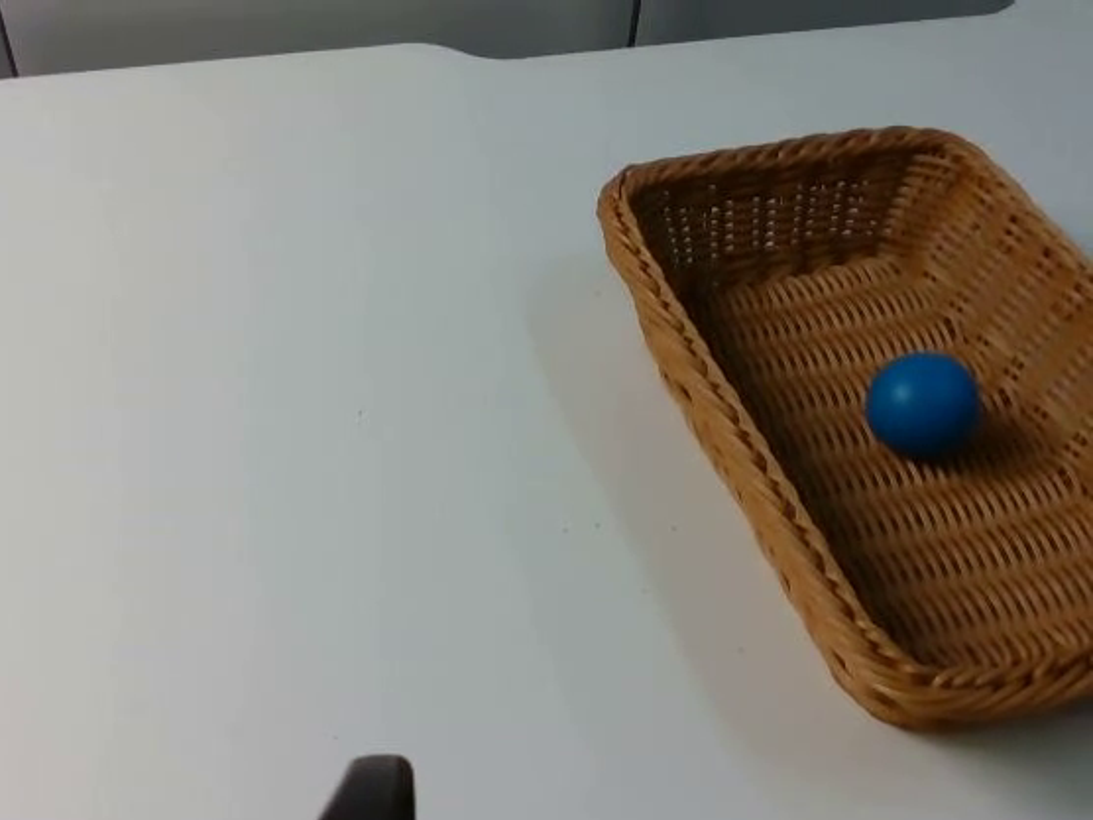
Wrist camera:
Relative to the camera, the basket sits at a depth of 0.55 meters.
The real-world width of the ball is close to 0.04 meters.
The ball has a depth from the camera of 0.50 meters.
